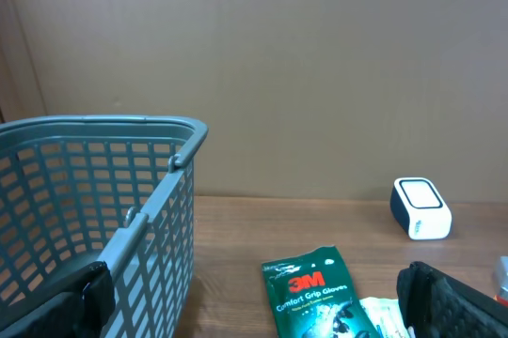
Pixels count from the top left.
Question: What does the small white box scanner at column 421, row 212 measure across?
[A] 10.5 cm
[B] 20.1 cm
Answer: A

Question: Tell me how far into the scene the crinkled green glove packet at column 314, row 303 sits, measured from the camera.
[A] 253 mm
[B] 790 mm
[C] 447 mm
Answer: C

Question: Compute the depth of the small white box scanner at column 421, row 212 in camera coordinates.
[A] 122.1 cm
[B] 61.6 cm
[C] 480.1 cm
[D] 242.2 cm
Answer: B

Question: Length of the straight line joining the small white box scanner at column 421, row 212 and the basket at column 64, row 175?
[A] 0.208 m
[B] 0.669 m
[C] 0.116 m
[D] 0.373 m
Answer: B

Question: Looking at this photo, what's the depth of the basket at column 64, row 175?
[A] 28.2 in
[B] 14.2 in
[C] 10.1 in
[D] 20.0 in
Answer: D

